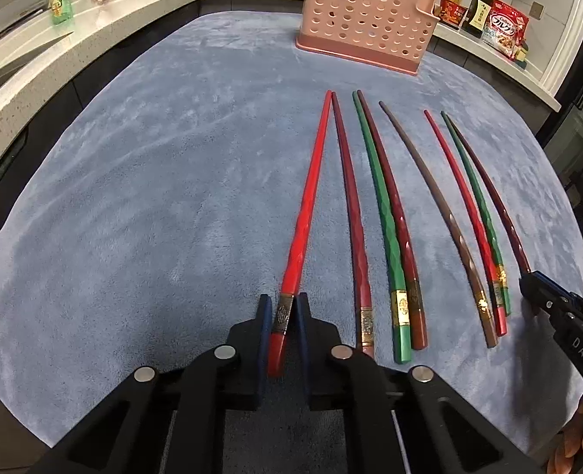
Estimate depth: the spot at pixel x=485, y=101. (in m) about 0.335 m
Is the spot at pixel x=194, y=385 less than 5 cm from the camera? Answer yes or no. no
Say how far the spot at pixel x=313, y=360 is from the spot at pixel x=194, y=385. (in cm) about 3.8 cm
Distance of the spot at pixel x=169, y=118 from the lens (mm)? about 185 mm
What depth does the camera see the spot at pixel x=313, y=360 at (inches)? about 3.1 in
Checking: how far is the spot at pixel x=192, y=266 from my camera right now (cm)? about 13.0 cm
